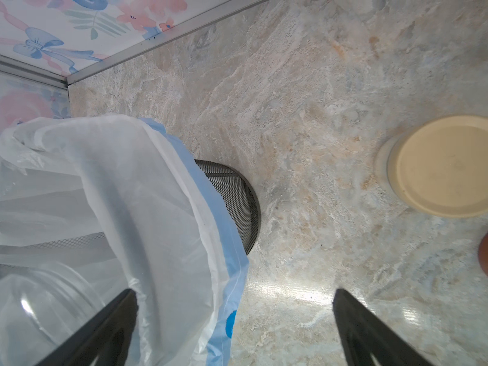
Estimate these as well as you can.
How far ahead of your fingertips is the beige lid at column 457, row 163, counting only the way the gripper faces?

~10.0 cm.

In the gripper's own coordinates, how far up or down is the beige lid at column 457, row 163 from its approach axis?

Up 2.5 cm.

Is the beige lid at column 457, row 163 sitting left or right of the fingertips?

Right.

